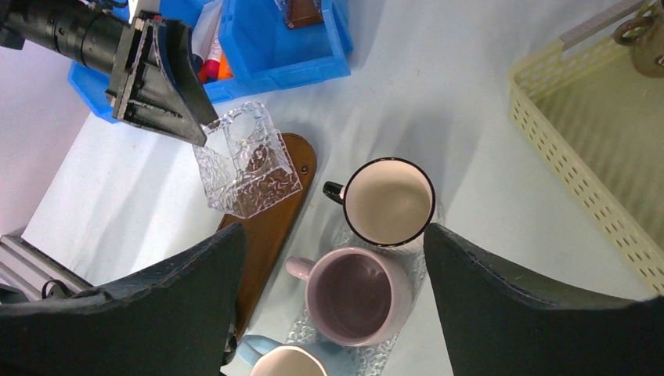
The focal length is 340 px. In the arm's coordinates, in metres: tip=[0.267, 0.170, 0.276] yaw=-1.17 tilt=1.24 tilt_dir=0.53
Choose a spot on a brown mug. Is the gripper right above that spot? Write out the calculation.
Brown mug: at (644, 41)
Going straight down, the gripper lands at: (418, 274)
Offset right in the image ≈ 0.245 m
Offset up in the image ≈ 0.215 m
Image right, in the arm's axes = (cos(yaw), sin(yaw)) = (cos(-1.17), sin(-1.17)) = (0.390, -0.921)
Image up, in the arm's axes = (-sin(yaw), cos(yaw)) = (0.921, 0.390)
Move = offset right · image right + offset up · image up = 0.245 · (0.390, -0.921) + 0.215 · (0.921, 0.390) = (0.294, -0.142) m
Target = tip + move = (0.267, 0.170) + (0.294, -0.142) = (0.561, 0.028) m
Length of the move = √(0.294² + (-0.142)²) = 0.326 m
Lined up (within 0.02 m)? 0.326 ≥ 0.02, so no
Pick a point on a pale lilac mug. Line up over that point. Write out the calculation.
Pale lilac mug: at (358, 295)
Going straight down, the gripper lands at: (418, 274)
Offset right in the image ≈ -0.068 m
Offset up in the image ≈ -0.022 m
Image right, in the arm's axes = (cos(yaw), sin(yaw)) = (cos(-1.17), sin(-1.17)) = (0.390, -0.921)
Image up, in the arm's axes = (-sin(yaw), cos(yaw)) = (0.921, 0.390)
Move = offset right · image right + offset up · image up = -0.068 · (0.390, -0.921) + (-0.022) · (0.921, 0.390) = (-0.047, 0.054) m
Target = tip + move = (0.267, 0.170) + (-0.047, 0.054) = (0.220, 0.224) m
Length of the move = √((-0.047)² + 0.054²) = 0.072 m
Lined up before moving (within 0.02 m)? 0.072 ≥ 0.02, so no
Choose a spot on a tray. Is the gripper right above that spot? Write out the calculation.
Tray: at (369, 356)
Going straight down, the gripper lands at: (418, 274)
Offset right in the image ≈ -0.060 m
Offset up in the image ≈ -0.088 m
Image right, in the arm's axes = (cos(yaw), sin(yaw)) = (cos(-1.17), sin(-1.17)) = (0.390, -0.921)
Image up, in the arm's axes = (-sin(yaw), cos(yaw)) = (0.921, 0.390)
Move = offset right · image right + offset up · image up = -0.060 · (0.390, -0.921) + (-0.088) · (0.921, 0.390) = (-0.104, 0.021) m
Target = tip + move = (0.267, 0.170) + (-0.104, 0.021) = (0.163, 0.191) m
Length of the move = √((-0.104)² + 0.021²) = 0.106 m
Lined up (within 0.02 m)? 0.106 ≥ 0.02, so no
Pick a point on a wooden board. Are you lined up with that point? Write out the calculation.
Wooden board: at (268, 226)
Going straight down, the gripper lands at: (418, 274)
Offset right in the image ≈ -0.182 m
Offset up in the image ≈ 0.064 m
Image right, in the arm's axes = (cos(yaw), sin(yaw)) = (cos(-1.17), sin(-1.17)) = (0.390, -0.921)
Image up, in the arm's axes = (-sin(yaw), cos(yaw)) = (0.921, 0.390)
Move = offset right · image right + offset up · image up = -0.182 · (0.390, -0.921) + 0.064 · (0.921, 0.390) = (-0.012, 0.193) m
Target = tip + move = (0.267, 0.170) + (-0.012, 0.193) = (0.255, 0.363) m
Length of the move = √((-0.012)² + 0.193²) = 0.193 m
Lined up (within 0.02 m)? 0.193 ≥ 0.02, so no
